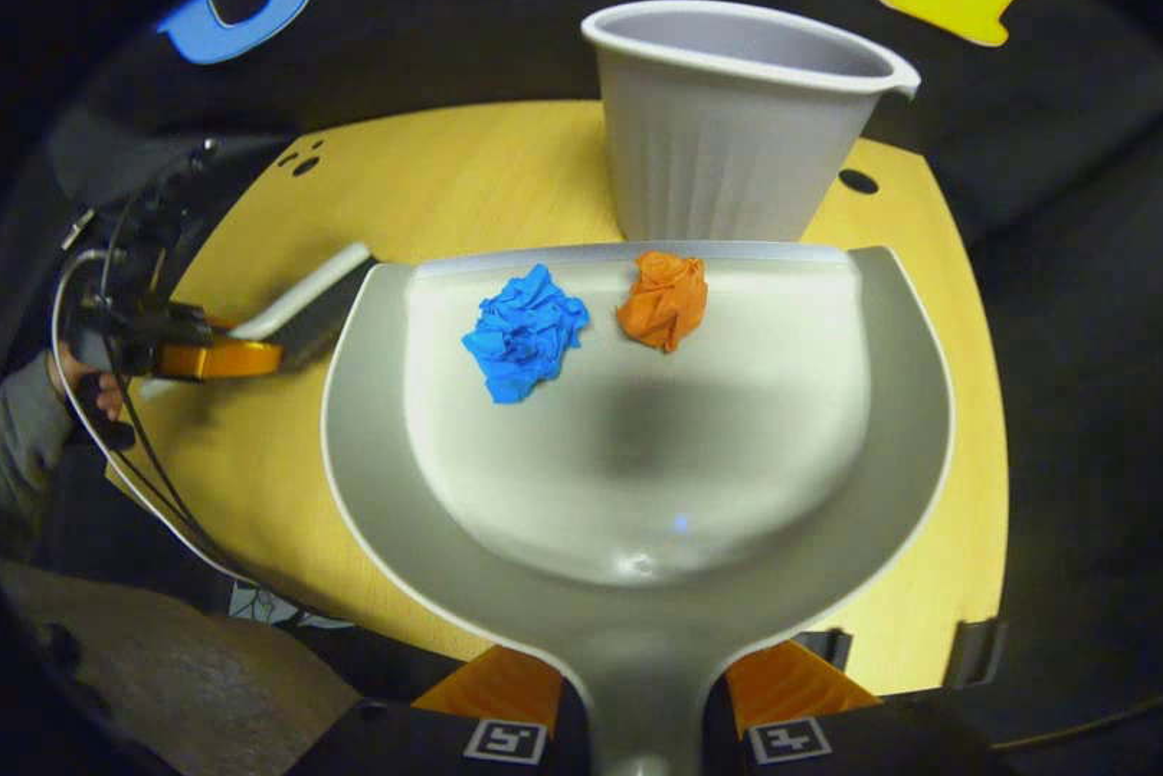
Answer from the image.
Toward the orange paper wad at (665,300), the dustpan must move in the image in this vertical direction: up.
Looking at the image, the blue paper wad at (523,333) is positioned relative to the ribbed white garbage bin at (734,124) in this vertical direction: down.
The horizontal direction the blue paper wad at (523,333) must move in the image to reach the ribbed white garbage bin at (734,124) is right.
